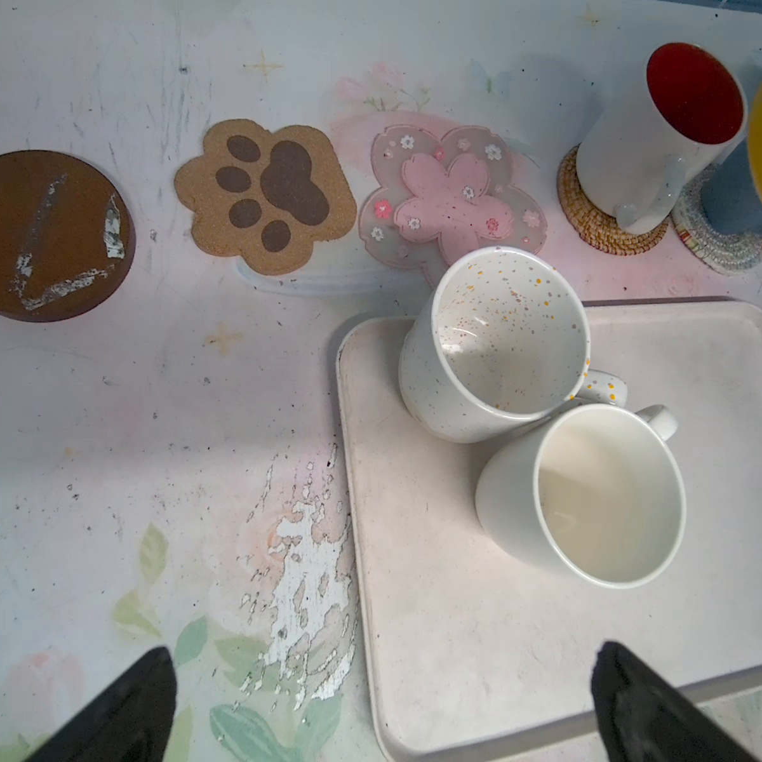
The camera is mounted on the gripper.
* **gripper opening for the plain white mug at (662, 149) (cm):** 8
